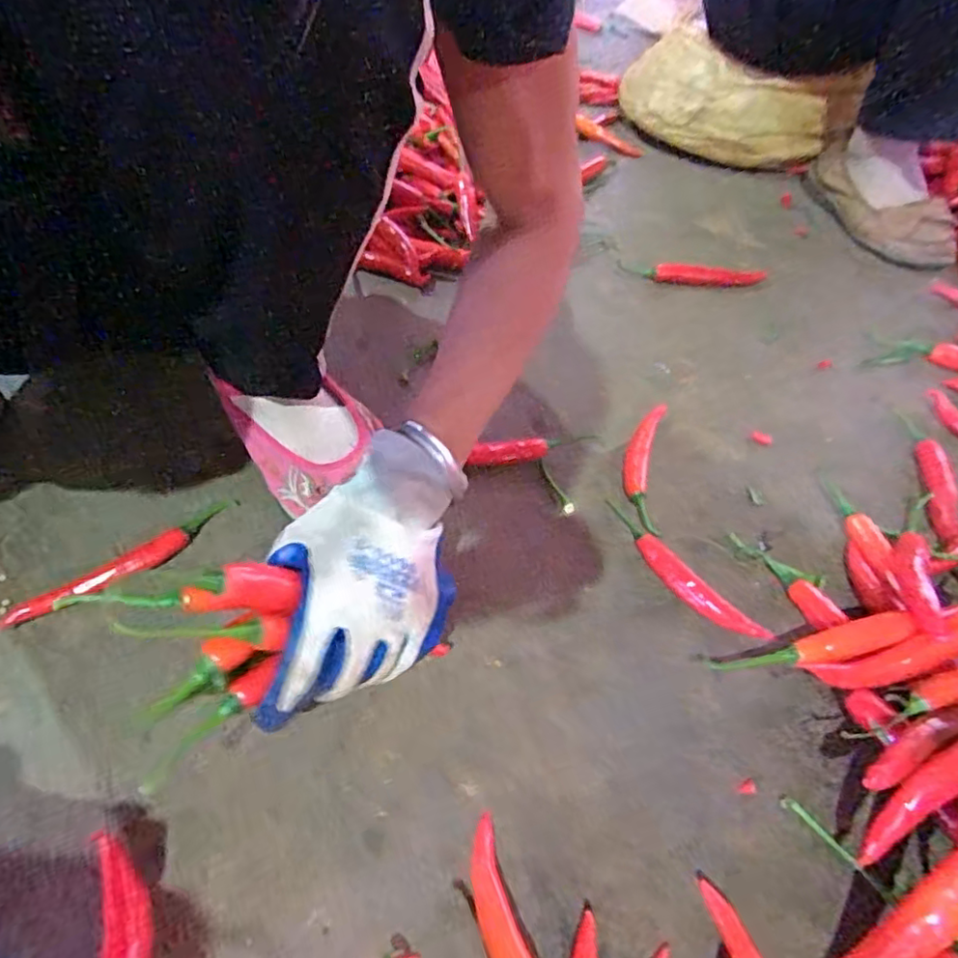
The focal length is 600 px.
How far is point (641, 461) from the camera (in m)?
0.475
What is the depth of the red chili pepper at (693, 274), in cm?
67.3
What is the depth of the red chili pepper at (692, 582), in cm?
42.1
